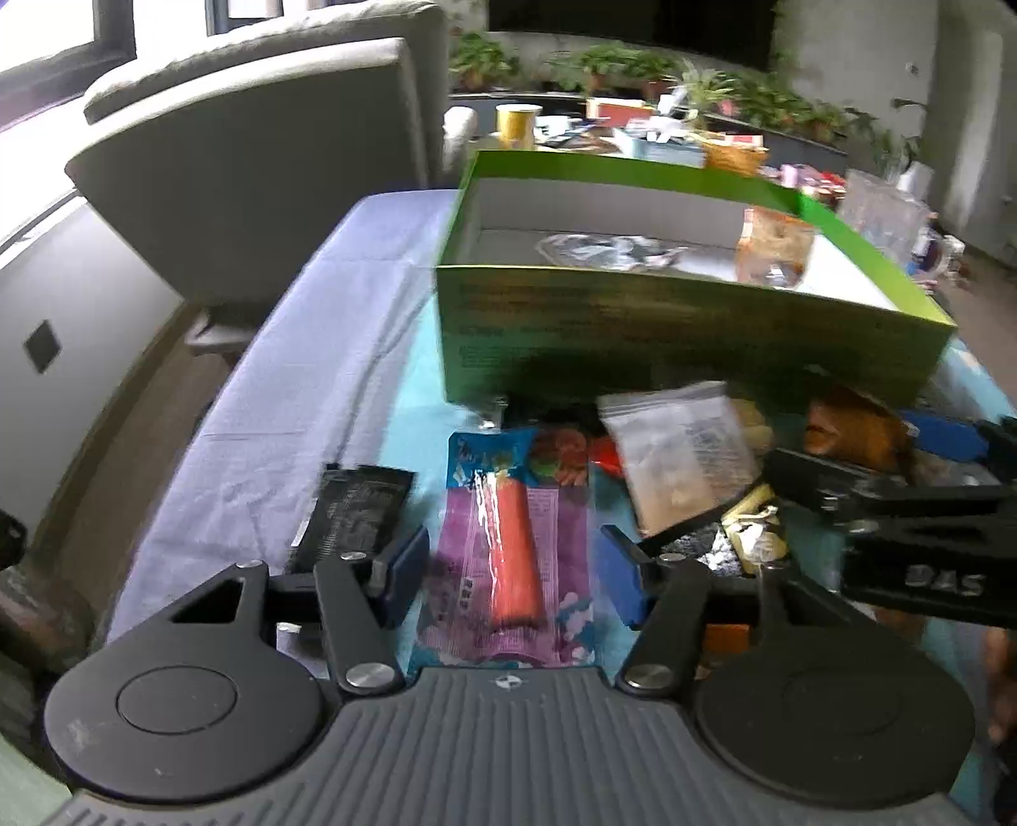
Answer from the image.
### Suppose the grey armchair near 224,159 gets packed so it sits right over the orange stick near 517,603. In the photo, does the grey armchair near 224,159 move left or right?
A: left B: right
B: right

### Suppose someone rolled the black packet near 358,506 directly at the orange stick near 517,603. Would it head toward the left or right of the photo?
A: right B: left
A: right

### If the image is covered over from the bottom upward, is the grey armchair near 224,159 hidden before the black packet near 358,506?
A: no B: yes
A: no

